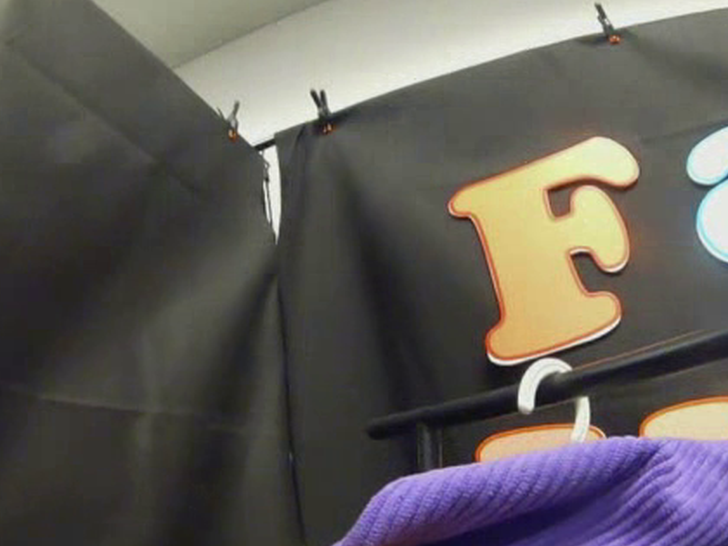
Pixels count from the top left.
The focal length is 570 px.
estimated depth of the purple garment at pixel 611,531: 0.113 meters
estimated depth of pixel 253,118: 1.219 meters
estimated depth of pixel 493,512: 0.114 meters
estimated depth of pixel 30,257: 0.475 meters
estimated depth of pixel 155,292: 0.652 meters
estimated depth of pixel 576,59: 0.855 meters
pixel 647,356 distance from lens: 0.235 meters
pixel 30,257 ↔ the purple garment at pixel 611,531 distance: 0.540 meters
